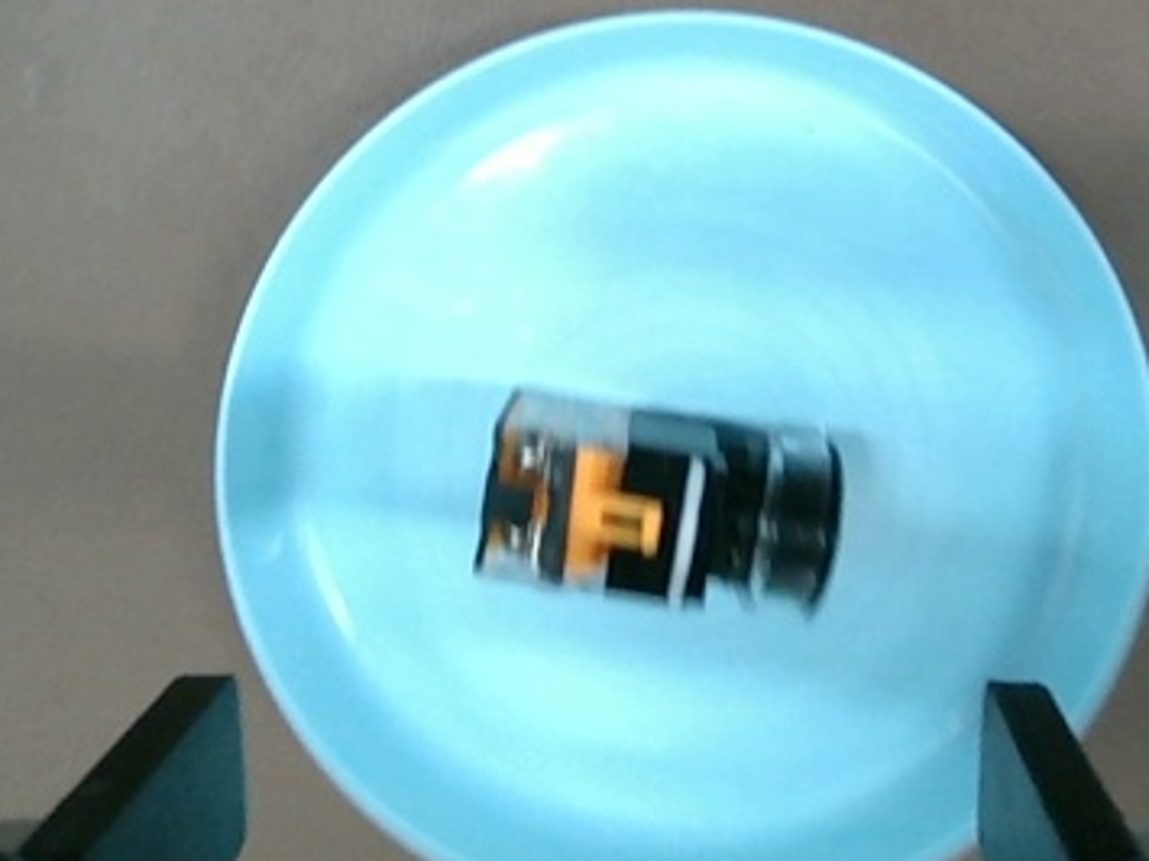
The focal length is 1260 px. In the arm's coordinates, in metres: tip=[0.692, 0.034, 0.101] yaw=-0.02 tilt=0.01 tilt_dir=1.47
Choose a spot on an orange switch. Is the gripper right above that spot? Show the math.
Orange switch: pixel (665, 506)
Where the gripper would land: (634, 582)
Gap right in the image ≈ 0.006 m
Gap up in the image ≈ 0.014 m
Image right, in the arm's axes = (cos(yaw), sin(yaw)) = (cos(-0.02), sin(-0.02)) = (1.000, -0.020)
Image up, in the arm's axes = (-sin(yaw), cos(yaw)) = (0.020, 1.000)
Move = gap right × image right + gap up × image up = 0.006 × (1.000, -0.020) + 0.014 × (0.020, 1.000) = (0.006, 0.014) m
Target = tip + move = (0.692, 0.034) + (0.006, 0.014) = (0.698, 0.048) m
Distance to move = √(0.006² + 0.014²) = 0.015 m
Lined up (within 0.02 m)? 0.015 < 0.02, so yes
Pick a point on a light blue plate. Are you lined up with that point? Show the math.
Light blue plate: pixel (713, 179)
Where the gripper would land: (634, 582)
Gap right in the image ≈ 0.017 m
Gap up in the image ≈ 0.073 m
Image right, in the arm's axes = (cos(yaw), sin(yaw)) = (cos(-0.02), sin(-0.02)) = (1.000, -0.020)
Image up, in the arm's axes = (-sin(yaw), cos(yaw)) = (0.020, 1.000)
Move = gap right × image right + gap up × image up = 0.017 × (1.000, -0.020) + 0.073 × (0.020, 1.000) = (0.018, 0.073) m
Target = tip + move = (0.692, 0.034) + (0.018, 0.073) = (0.710, 0.107) m
Distance to move = √(0.018² + 0.073²) = 0.075 m
Lined up (within 0.02 m)? 0.075 ≥ 0.02, so no
